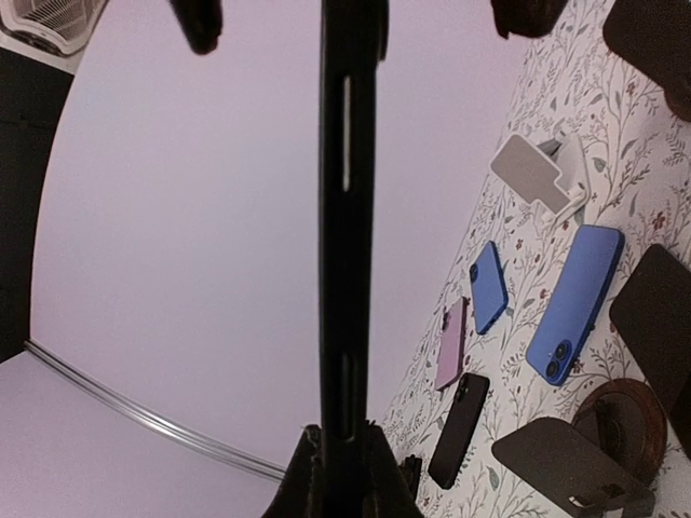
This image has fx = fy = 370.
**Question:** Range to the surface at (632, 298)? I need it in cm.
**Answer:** 20.8

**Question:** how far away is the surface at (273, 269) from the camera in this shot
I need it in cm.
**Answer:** 70.6

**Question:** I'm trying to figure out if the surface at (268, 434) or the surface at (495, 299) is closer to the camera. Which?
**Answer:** surface at (495, 299)

